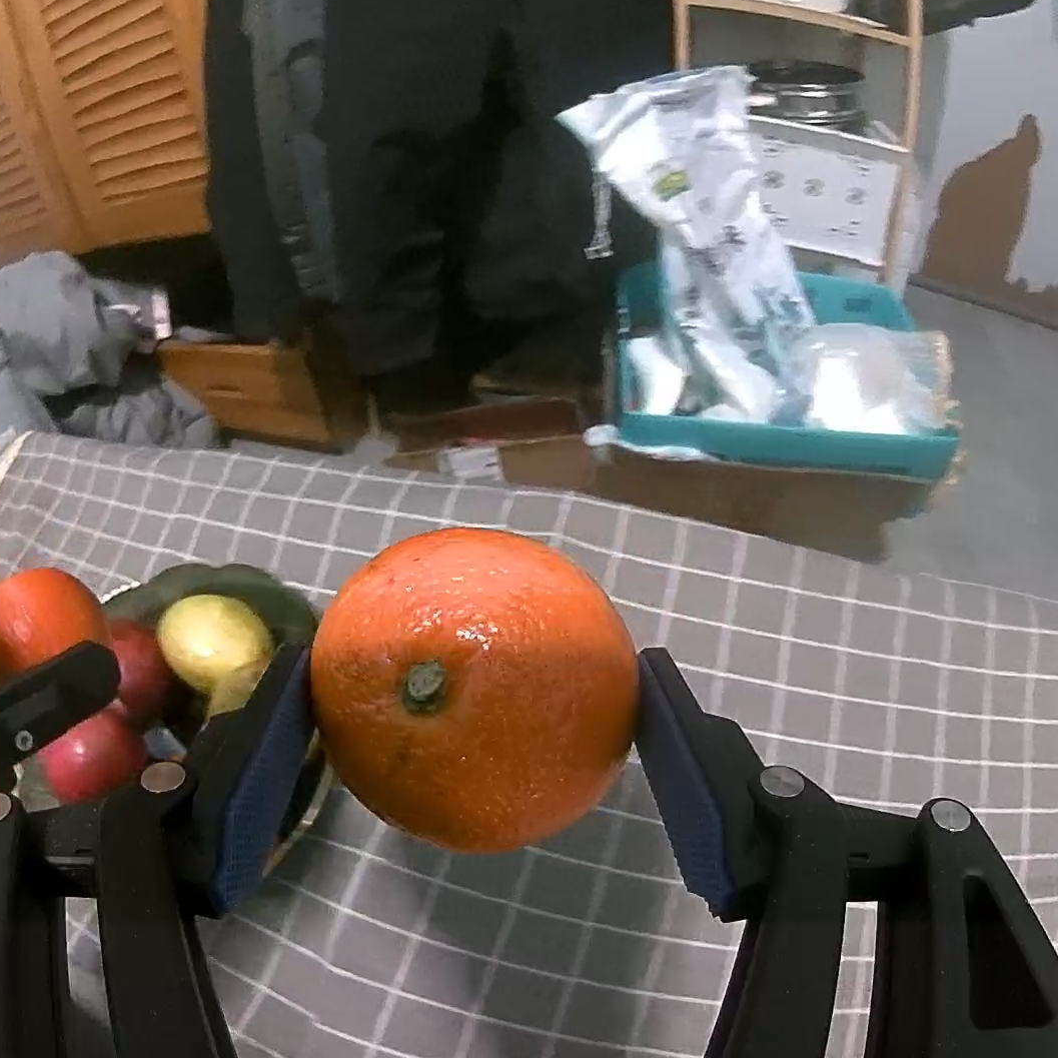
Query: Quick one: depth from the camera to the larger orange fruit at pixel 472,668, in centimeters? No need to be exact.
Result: about 9 centimeters
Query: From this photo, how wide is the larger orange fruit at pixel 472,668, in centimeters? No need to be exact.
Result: about 6 centimeters
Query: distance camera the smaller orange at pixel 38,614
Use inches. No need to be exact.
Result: about 5 inches
